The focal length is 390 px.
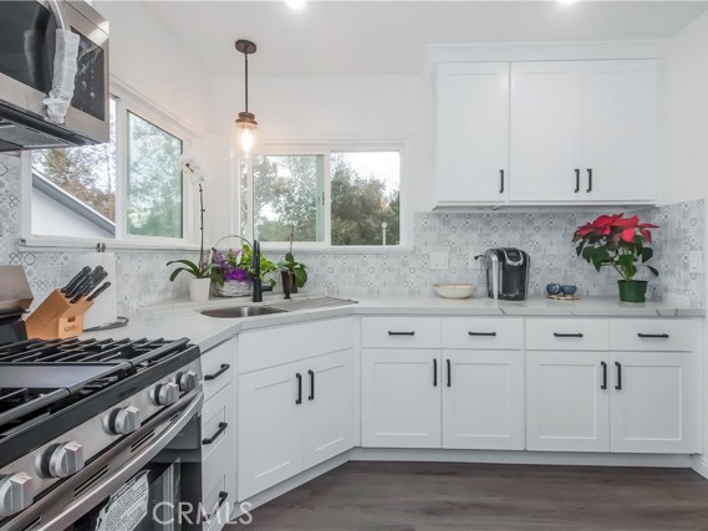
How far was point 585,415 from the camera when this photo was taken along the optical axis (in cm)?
209

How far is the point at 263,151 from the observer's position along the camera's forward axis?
113 inches

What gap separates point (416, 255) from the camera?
2.75 meters

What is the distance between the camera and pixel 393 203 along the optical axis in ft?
9.36

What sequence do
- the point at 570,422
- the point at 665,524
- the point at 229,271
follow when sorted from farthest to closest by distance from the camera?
the point at 229,271 > the point at 570,422 > the point at 665,524

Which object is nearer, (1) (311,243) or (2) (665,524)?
(2) (665,524)

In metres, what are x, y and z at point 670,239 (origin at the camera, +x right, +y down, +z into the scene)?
(1.91, -0.16, 2.26)

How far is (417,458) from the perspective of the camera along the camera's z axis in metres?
2.24

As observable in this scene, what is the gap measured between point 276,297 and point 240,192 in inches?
34.5

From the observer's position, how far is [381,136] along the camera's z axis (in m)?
2.77

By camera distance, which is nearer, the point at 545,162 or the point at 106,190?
the point at 106,190

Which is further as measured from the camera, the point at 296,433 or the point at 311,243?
the point at 311,243

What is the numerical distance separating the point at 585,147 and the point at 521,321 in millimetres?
1162

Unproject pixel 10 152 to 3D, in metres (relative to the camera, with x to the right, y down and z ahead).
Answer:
(-1.15, -0.38, 1.35)

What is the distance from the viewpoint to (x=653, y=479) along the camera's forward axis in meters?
2.01

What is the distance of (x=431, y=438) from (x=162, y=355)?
160 centimetres

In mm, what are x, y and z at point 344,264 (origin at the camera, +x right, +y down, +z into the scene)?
(-67, -8, 2794)

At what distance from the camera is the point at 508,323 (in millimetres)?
2122

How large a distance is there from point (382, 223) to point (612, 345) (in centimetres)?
162

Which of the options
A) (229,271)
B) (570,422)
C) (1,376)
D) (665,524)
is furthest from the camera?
(229,271)

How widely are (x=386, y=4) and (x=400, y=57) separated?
536 mm

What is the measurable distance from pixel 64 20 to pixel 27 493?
1212 mm

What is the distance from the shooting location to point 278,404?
1.88m
